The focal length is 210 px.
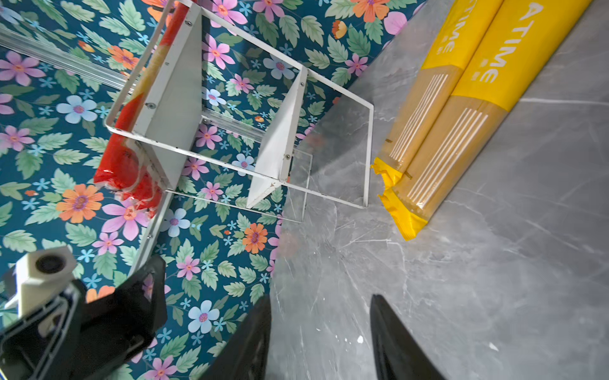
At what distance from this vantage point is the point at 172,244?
68.8 cm

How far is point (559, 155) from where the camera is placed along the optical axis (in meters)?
0.17

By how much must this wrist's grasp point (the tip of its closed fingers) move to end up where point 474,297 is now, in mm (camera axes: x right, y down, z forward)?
(146, 49, 104)

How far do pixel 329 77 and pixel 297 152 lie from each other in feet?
1.03

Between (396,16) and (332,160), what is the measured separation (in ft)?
1.03

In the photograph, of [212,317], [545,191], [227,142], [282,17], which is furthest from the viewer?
[227,142]

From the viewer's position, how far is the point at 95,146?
0.66 metres

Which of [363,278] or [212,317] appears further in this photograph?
[212,317]

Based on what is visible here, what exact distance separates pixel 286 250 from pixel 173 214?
400 mm

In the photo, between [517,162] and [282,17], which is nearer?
[517,162]

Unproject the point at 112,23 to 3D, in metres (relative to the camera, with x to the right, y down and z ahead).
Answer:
(-0.527, -0.380, 0.542)

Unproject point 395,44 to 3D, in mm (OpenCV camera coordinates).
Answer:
(153, -264, 430)

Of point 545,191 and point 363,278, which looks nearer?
point 545,191

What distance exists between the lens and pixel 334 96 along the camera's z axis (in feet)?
2.14

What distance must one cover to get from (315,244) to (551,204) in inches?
16.04

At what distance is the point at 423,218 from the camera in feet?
0.82

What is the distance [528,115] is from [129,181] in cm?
43.1

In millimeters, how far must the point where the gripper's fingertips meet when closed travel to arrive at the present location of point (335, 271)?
331

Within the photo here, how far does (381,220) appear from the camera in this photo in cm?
33.4

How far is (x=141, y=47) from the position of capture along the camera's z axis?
1.954ft

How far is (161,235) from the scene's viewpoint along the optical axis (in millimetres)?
680

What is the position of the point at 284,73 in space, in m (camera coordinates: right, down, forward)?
(-0.100, -0.297, 0.615)

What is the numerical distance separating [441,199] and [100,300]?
38.9cm

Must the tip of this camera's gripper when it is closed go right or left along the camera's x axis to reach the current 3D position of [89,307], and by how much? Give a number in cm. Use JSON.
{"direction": "left", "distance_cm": 23.5}

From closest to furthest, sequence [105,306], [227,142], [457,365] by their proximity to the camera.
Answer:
[457,365]
[105,306]
[227,142]

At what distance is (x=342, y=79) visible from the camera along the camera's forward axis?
0.60 meters

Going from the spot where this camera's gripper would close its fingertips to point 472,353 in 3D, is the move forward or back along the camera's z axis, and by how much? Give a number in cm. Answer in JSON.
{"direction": "forward", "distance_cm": 9.4}
